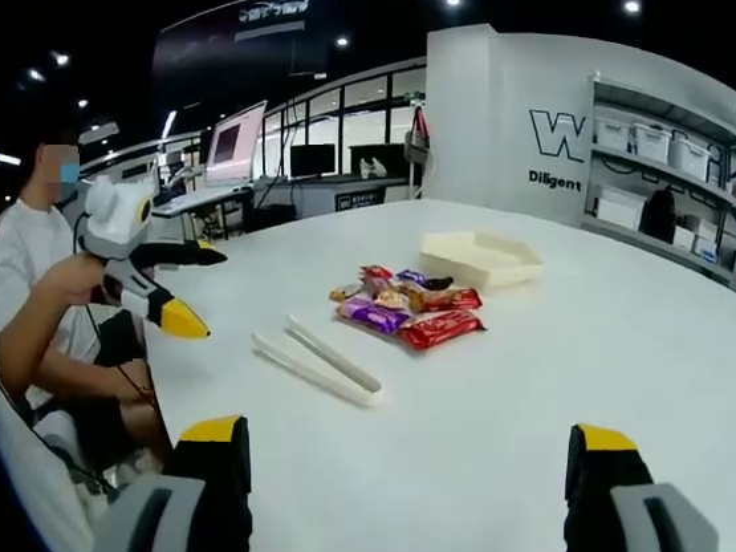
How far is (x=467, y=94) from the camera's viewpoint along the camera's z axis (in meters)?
2.162

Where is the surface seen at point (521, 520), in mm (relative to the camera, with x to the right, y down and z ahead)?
(83, 139, 93)

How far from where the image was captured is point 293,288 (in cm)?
38.9

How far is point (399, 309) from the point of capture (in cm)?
30.9

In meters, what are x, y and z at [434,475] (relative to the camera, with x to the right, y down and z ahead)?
(0.037, 0.122, 0.135)

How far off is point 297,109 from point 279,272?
5.506 metres

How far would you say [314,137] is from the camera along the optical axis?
4.589m

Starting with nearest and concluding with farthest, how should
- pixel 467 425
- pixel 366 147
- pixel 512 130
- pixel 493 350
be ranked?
pixel 467 425
pixel 493 350
pixel 512 130
pixel 366 147

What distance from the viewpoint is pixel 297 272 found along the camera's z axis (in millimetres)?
443

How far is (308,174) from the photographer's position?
2.863 meters

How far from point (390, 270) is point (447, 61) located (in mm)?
2847

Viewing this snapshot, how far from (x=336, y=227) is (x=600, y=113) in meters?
2.594

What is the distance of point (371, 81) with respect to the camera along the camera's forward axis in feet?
11.536

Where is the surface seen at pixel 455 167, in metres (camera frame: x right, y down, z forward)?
(0.835, -1.088, 2.519)

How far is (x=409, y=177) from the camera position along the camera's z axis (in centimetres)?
275.1

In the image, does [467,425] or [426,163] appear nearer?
[467,425]

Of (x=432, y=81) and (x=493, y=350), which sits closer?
(x=493, y=350)

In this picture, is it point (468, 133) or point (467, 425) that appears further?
point (468, 133)

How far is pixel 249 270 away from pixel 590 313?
54.8 centimetres

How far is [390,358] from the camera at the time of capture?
245 mm

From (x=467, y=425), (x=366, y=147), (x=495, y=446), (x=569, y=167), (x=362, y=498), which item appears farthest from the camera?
(x=366, y=147)

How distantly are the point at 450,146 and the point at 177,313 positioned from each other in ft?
9.264

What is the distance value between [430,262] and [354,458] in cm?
31.1
